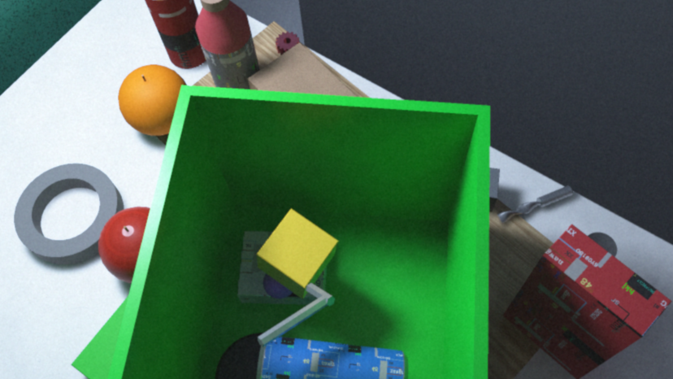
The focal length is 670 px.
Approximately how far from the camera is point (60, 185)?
2.523 feet

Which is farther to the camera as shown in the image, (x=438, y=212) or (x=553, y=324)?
(x=438, y=212)

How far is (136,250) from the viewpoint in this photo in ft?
2.187

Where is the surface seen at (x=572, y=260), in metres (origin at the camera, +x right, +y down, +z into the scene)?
(0.188, 0.057, 0.532)

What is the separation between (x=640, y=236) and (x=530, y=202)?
4.83 inches

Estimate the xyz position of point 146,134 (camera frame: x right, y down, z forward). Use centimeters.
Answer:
(-23.1, -6.7, 81.1)

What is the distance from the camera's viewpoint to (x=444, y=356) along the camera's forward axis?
2.181 feet

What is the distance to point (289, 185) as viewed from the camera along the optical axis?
0.700 metres

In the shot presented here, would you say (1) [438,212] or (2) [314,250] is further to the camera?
(1) [438,212]

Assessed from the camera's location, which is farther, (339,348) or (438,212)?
(438,212)

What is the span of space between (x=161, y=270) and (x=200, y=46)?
15.17 inches

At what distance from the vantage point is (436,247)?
2.381ft

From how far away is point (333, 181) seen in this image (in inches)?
26.80

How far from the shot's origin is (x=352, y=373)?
0.588 meters

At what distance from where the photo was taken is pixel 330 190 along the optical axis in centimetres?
70.0

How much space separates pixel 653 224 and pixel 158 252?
3.480 ft

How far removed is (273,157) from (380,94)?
227mm

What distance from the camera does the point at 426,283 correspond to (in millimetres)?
708

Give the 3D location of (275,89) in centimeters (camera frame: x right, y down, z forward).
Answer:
(-7.0, -11.6, 77.2)

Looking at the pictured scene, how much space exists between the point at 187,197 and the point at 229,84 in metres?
0.248

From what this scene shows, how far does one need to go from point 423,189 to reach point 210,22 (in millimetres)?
286
